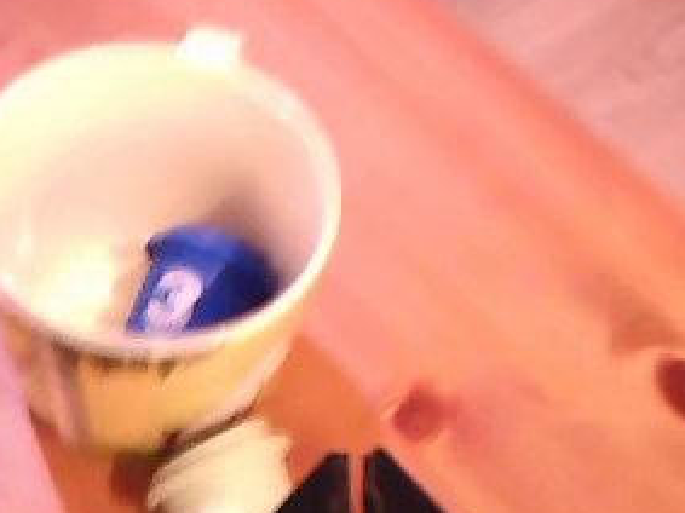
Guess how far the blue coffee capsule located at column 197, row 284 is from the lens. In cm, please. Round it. 27 cm.
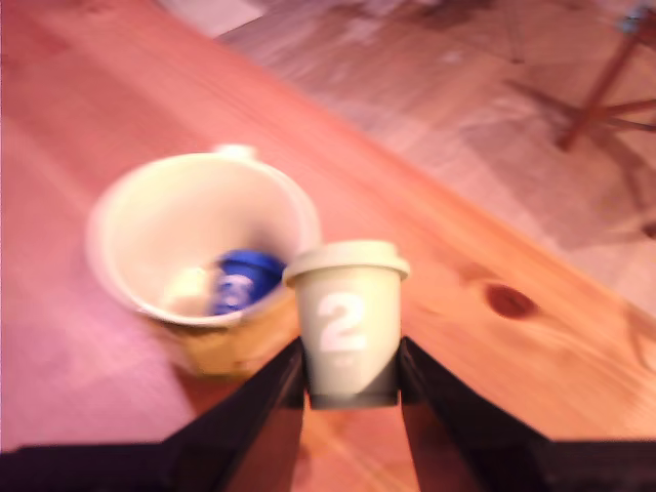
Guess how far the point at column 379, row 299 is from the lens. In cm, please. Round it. 12 cm.
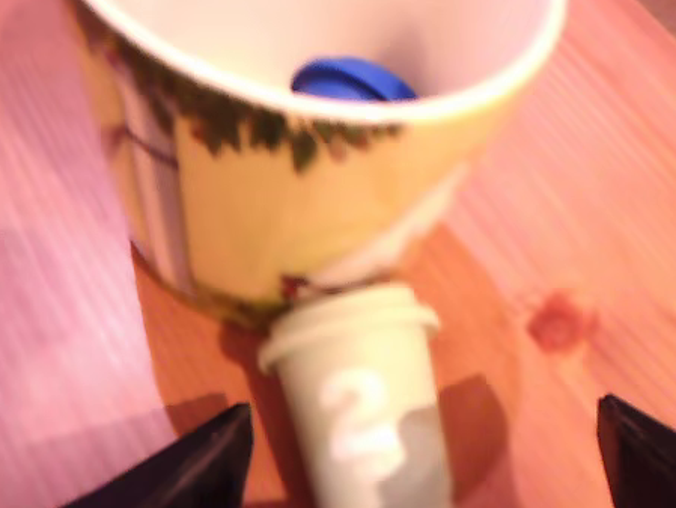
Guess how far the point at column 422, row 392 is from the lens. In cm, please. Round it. 12 cm.
